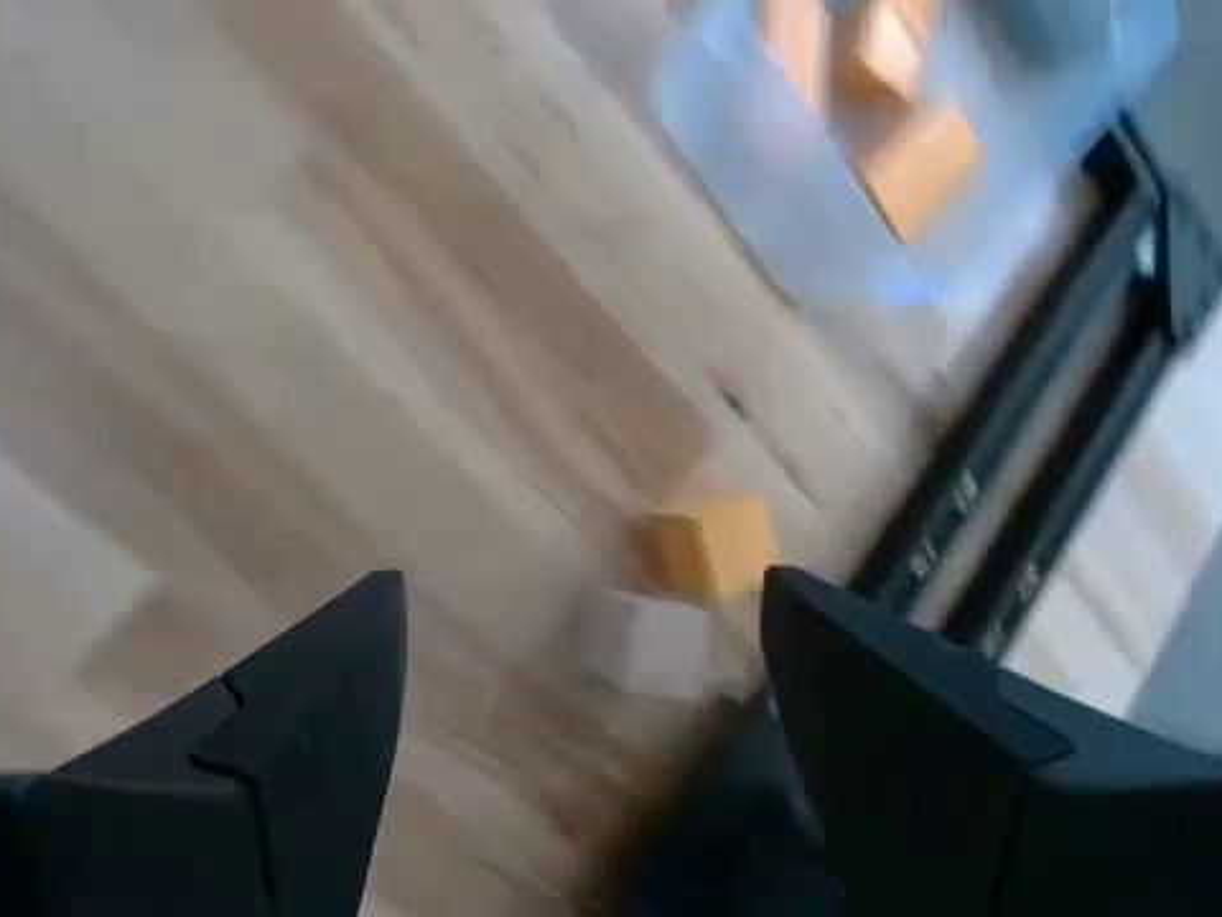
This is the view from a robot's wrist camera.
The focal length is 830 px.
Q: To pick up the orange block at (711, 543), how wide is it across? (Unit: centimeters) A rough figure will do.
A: 4 centimeters
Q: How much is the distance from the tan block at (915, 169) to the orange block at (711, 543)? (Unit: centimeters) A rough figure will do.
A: 17 centimeters
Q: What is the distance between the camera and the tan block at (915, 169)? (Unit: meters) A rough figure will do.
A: 0.32 meters
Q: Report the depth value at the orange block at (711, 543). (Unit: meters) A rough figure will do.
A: 0.28 meters
